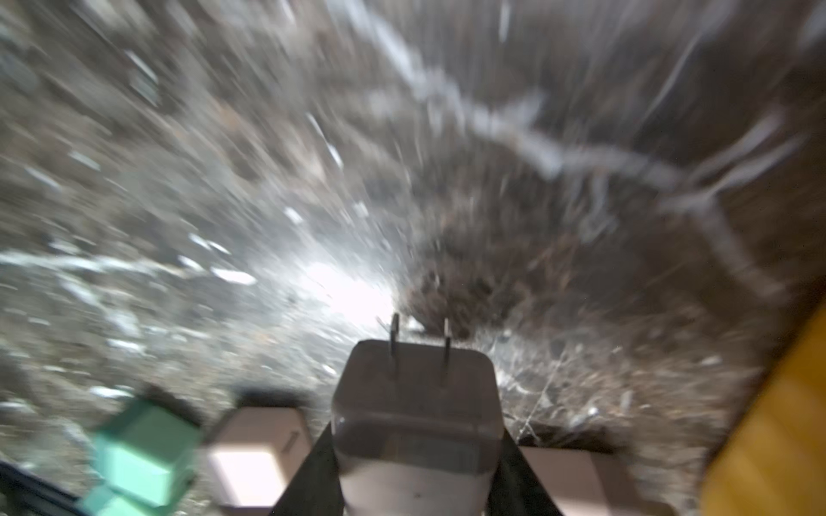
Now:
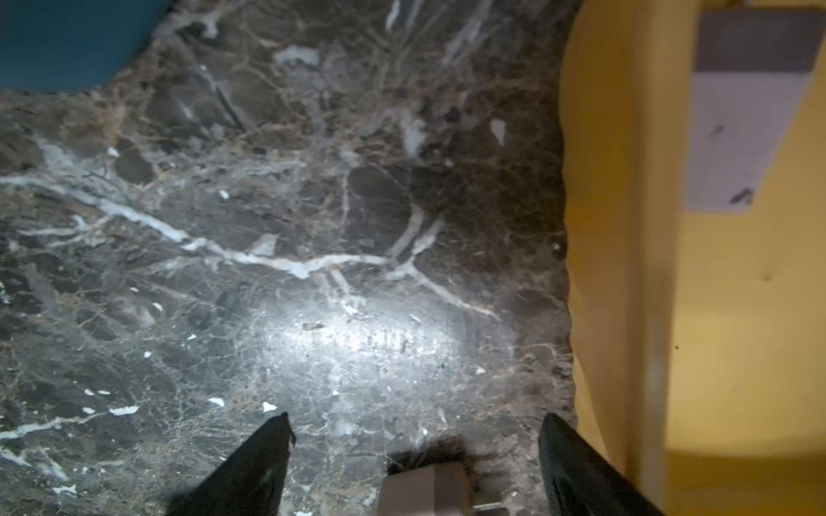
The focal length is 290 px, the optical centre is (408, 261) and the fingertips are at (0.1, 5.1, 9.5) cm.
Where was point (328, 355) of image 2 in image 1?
[525, 283]
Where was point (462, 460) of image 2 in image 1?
[616, 456]
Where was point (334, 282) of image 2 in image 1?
[588, 189]
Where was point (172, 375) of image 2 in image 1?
[312, 249]
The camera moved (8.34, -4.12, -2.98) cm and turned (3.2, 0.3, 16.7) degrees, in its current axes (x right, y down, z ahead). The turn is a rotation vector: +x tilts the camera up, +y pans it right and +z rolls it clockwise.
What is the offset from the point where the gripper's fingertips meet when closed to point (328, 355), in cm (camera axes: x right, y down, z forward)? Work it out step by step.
Match in image 1: (525, 283)
Lens distortion: small
Without the rotation = (525, 283) rotated by (-3.2, -0.3, -16.7) degrees = (527, 265)
Parallax in x = 527 - 328 = 199 px
Pixels from centre = 527 - 408 = 119 px
Depth = (focal length * move right - pixels from centre * move ahead) / parallax = (290 * 8.34 - 119 * (-2.98)) / 199 = (2418.6 - (-354.62)) / 199 = 2773.22 / 199 = 13.9 cm
Right of the camera ≈ -3.9 cm
Down from the camera ≈ 4.2 cm
From the fingertips = (right, down, depth) - fingertips = (-3.9, 4.2, 13.9) - (0.1, 5.1, 9.5) = (-4.0, -0.9, 4.4) cm
Between the fingers? no
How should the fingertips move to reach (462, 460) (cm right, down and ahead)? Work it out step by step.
Match in image 1: (616, 456)
Lens distortion: small
Without the rotation = (616, 456) rotated by (-3.2, -0.3, -16.7) degrees = (672, 408)
Parallax in x = 672 - 462 = 210 px
Pixels from centre = 672 - 408 = 264 px
Depth = (focal length * move right - pixels from centre * move ahead) / parallax = (290 * 8.34 - 264 * (-2.98)) / 210 = (2418.6 - (-786.72)) / 210 = 3205.32 / 210 = 15.3 cm
Right of the camera ≈ 2.8 cm
Down from the camera ≈ 9.8 cm
From the fingertips = (right, down, depth) - fingertips = (2.8, 9.8, 15.3) - (0.1, 5.1, 9.5) = (2.7, 4.7, 5.8) cm
Between the fingers? no
